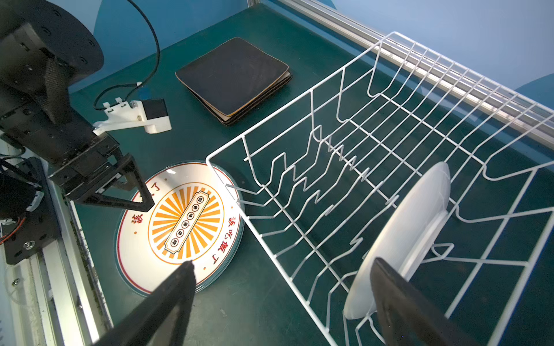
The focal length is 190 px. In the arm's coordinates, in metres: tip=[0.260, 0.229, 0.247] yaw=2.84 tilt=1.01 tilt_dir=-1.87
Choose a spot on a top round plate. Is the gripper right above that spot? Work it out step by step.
Top round plate: pixel (408, 234)
Where the gripper would land: (278, 279)
Error right in the picture ≈ 0.117 m
Error up in the picture ≈ 0.028 m
Picture right, in the arm's axes = (cos(yaw), sin(yaw)) = (cos(2.84), sin(2.84)) = (-0.955, 0.297)
Picture up, in the arm's axes = (-sin(yaw), cos(yaw)) = (-0.297, -0.955)
Move = error right × picture right + error up × picture up = 0.117 × (-0.955, 0.297) + 0.028 × (-0.297, -0.955) = (-0.120, 0.008) m
New position = tip + move = (0.260, 0.229) + (-0.120, 0.008) = (0.140, 0.237) m
Distance to move = √((-0.120)² + 0.008²) = 0.120 m
Lined up (within 0.02 m)? 0.120 ≥ 0.02, so no
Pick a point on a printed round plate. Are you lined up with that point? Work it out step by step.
Printed round plate: pixel (191, 227)
Where the gripper would land: (278, 279)
Error right in the picture ≈ -0.146 m
Error up in the picture ≈ 0.072 m
Picture right, in the arm's axes = (cos(yaw), sin(yaw)) = (cos(2.84), sin(2.84)) = (-0.955, 0.297)
Picture up, in the arm's axes = (-sin(yaw), cos(yaw)) = (-0.297, -0.955)
Move = error right × picture right + error up × picture up = -0.146 × (-0.955, 0.297) + 0.072 × (-0.297, -0.955) = (0.118, -0.112) m
New position = tip + move = (0.260, 0.229) + (0.118, -0.112) = (0.378, 0.117) m
Distance to move = √(0.118² + (-0.112)²) = 0.163 m
Lined up (within 0.02 m)? 0.163 ≥ 0.02, so no
